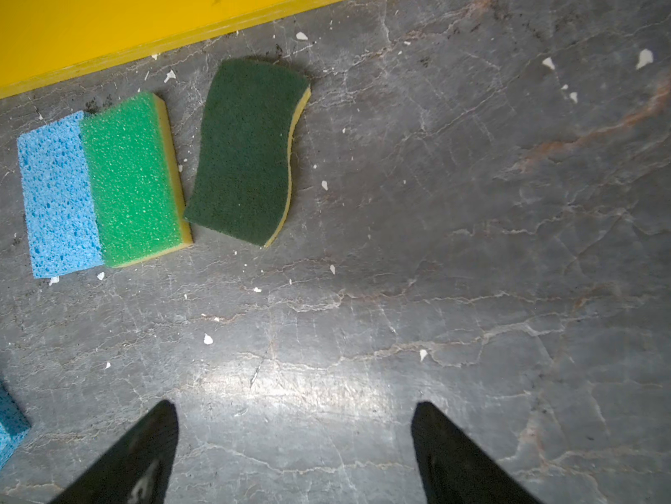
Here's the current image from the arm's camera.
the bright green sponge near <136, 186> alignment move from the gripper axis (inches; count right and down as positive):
-4.7, -1.3
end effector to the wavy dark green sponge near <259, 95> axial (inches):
6.0
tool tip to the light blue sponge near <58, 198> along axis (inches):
6.8
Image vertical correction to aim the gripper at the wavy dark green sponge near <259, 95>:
up
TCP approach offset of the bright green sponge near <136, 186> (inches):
6.0
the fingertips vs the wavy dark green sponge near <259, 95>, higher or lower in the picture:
lower
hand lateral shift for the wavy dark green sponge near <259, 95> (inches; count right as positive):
-0.9
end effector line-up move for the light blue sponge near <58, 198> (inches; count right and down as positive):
-7.8, -0.7
